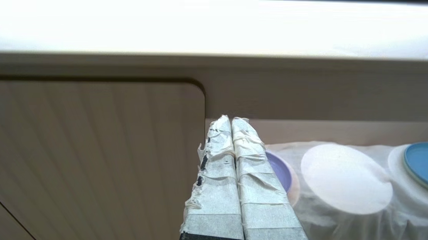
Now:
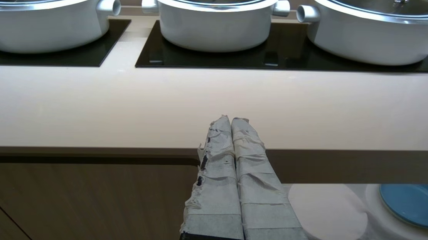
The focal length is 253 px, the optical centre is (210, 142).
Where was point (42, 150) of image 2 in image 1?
out of view
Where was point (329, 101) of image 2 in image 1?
[361, 23]
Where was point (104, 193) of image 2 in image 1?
[80, 128]
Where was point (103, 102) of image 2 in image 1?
[81, 20]
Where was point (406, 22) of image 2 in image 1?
out of view
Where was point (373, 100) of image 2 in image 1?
[415, 23]
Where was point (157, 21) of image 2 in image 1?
out of view
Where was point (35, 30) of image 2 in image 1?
out of view
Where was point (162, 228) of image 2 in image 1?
[155, 183]
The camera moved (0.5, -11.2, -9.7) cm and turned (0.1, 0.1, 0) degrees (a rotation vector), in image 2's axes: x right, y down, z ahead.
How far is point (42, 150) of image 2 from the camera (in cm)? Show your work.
Match in image 1: out of view, so can't triangulate
Depth by eye ≈ 38.9 cm
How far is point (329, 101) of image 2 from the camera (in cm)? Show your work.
Match in image 1: (361, 23)
Lens distortion: small
With the camera's turn undone = (361, 23) rotated by (-0.1, -0.1, 0) degrees = (360, 24)
Parallax in y = 24 - 101 = -77 px
Pixels from centre = 24 - 142 = -118 px
Depth = (focal length · move down - pixels from centre · move ahead) / parallax = (253 · (-11.2) - (-118) · (-9.7)) / (-77) = (-2833.6 - 1144.6) / (-77) = -3978.2 / (-77) = 51.7 cm
